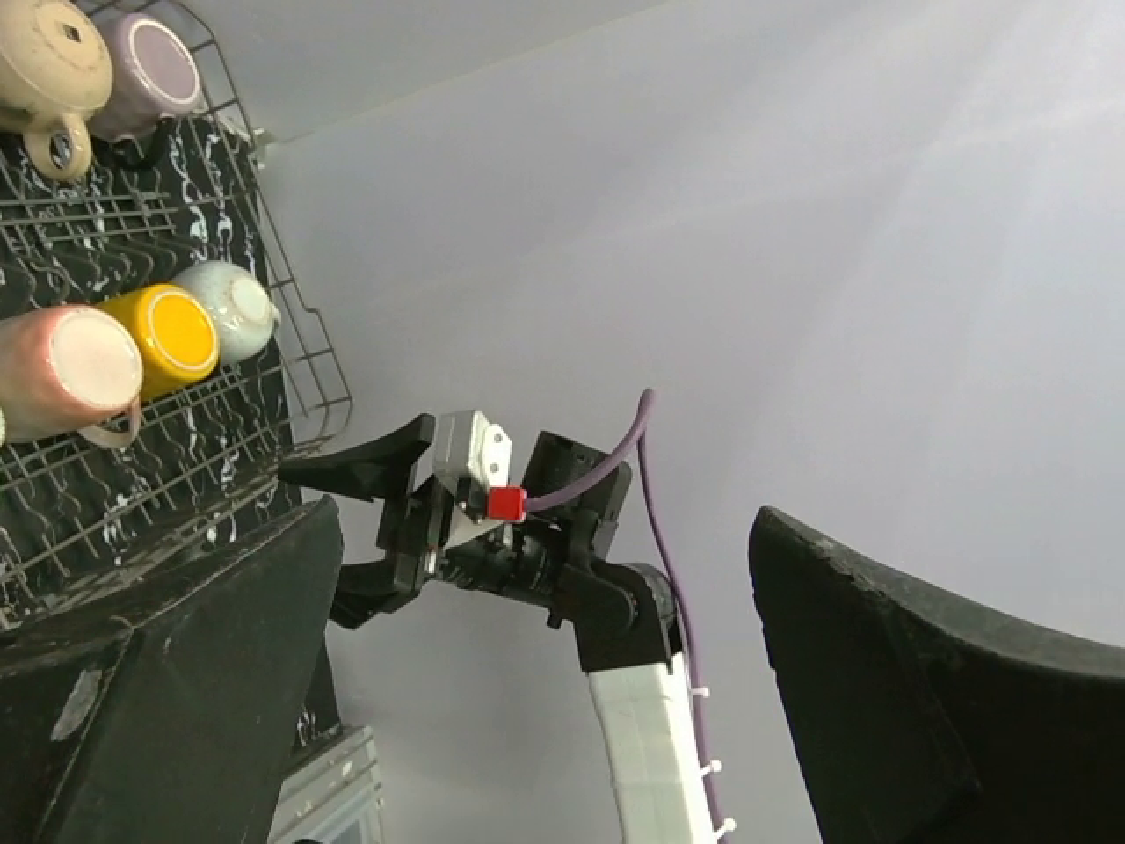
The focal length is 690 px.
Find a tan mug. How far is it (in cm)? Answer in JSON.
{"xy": [57, 65], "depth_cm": 49.7}
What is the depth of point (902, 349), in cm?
63.1
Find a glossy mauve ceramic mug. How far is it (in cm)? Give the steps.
Location: (72, 370)
Endpoints: (72, 306), (72, 431)
Apparent size = 431 − 306 = 125 px
Physical size ≈ 8.7 cm
Depth = focal length × physical size ÷ apparent size = 690 × 8.7 ÷ 125 = 48.0 cm
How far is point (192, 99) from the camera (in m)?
0.620
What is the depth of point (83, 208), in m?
0.602
